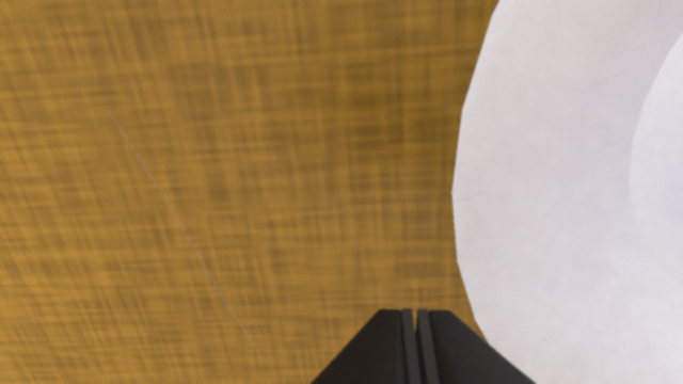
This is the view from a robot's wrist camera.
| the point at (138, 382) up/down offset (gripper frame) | down by 6.2cm |
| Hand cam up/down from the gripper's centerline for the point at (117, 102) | up |
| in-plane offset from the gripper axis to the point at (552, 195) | right by 2.9cm, up by 1.6cm |
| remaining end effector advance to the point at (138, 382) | 3.9cm |
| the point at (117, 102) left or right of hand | left |
